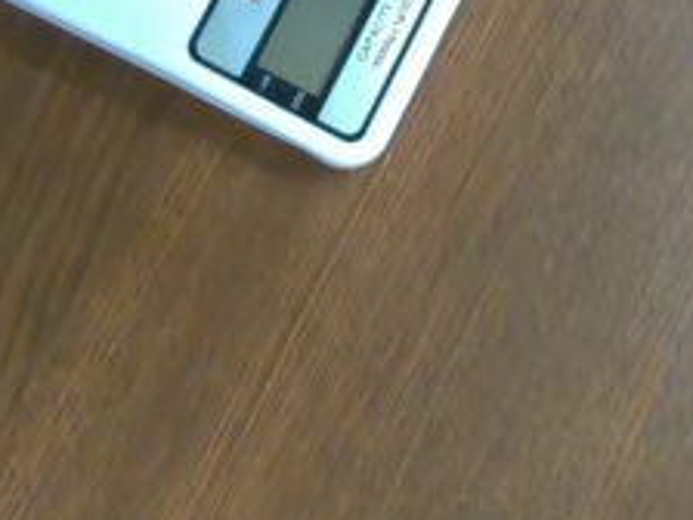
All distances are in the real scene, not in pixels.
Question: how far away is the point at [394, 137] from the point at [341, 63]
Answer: 29 mm

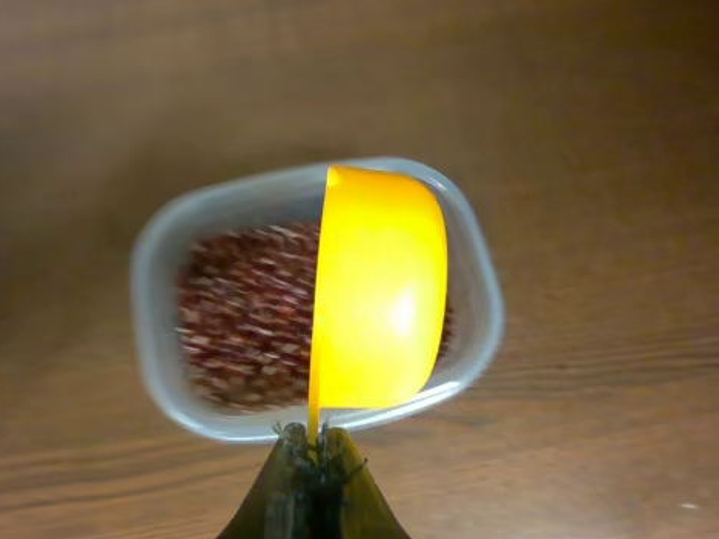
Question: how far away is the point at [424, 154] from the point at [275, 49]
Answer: 132 mm

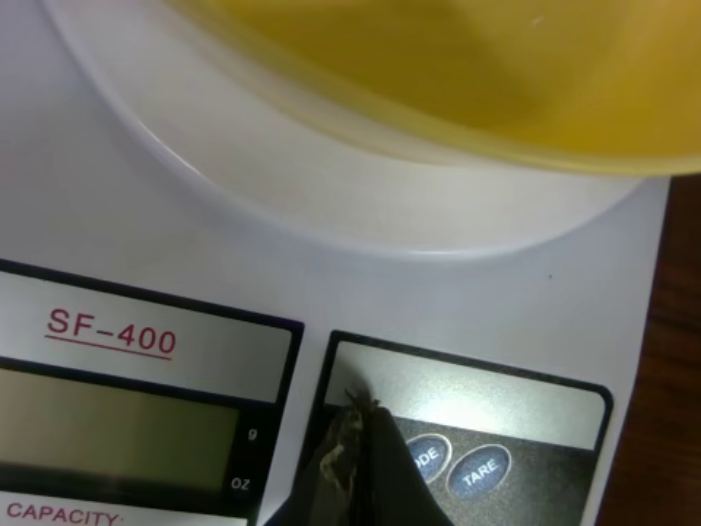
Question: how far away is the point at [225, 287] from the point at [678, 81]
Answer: 84 mm

